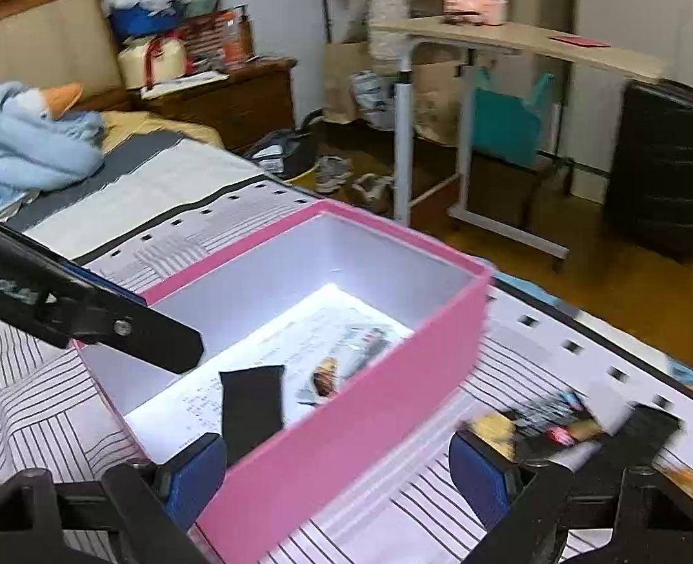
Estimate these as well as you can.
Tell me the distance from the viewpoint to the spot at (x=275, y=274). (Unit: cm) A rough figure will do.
49 centimeters

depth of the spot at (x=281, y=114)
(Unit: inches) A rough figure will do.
54 inches

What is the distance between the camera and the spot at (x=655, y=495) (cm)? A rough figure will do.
7 centimeters

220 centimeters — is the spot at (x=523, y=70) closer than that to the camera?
yep

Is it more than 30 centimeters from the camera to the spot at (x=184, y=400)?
yep

